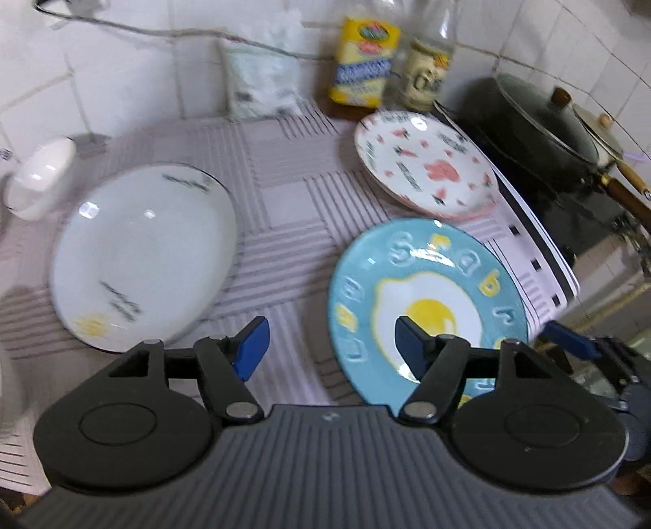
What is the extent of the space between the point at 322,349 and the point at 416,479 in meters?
0.198

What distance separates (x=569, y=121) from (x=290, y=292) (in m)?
0.555

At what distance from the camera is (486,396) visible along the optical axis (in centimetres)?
6.0

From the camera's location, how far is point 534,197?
0.451 metres

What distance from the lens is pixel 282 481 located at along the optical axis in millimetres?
41

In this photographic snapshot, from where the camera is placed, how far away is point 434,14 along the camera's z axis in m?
0.306

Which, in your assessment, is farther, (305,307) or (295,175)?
(295,175)

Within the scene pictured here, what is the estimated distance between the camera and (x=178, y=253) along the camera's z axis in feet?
0.776

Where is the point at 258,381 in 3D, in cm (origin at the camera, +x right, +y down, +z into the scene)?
(-5.2, 9.7, 21.2)

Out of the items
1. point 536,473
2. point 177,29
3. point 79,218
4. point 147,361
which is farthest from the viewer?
point 177,29

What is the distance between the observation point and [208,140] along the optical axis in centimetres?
35.1

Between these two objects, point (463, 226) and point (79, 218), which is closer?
point (79, 218)

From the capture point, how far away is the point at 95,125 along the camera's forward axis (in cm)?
30.8

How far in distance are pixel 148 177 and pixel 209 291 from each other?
0.145 m

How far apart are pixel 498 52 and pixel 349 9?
0.375 metres

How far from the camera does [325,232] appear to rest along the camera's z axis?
29.8cm

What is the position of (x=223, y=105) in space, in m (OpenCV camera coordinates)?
(-0.152, -0.215, 0.388)
